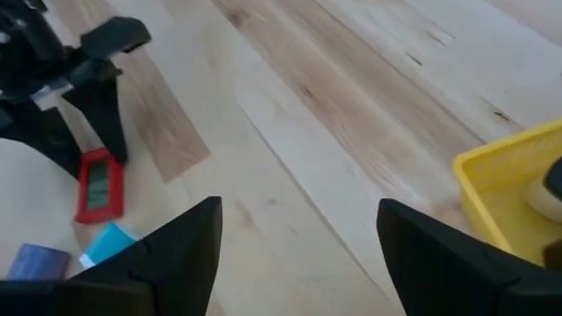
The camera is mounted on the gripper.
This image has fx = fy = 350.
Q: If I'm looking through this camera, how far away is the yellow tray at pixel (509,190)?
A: 23.2 cm
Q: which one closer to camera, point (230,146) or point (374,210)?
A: Point (374,210)
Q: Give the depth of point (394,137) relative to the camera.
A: 26.5 cm
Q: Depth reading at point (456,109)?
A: 26.4 cm
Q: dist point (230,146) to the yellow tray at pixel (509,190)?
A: 20.3 cm
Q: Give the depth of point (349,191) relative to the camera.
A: 25.6 cm
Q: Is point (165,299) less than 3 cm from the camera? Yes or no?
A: No
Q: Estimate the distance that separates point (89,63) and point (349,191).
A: 21.3 cm
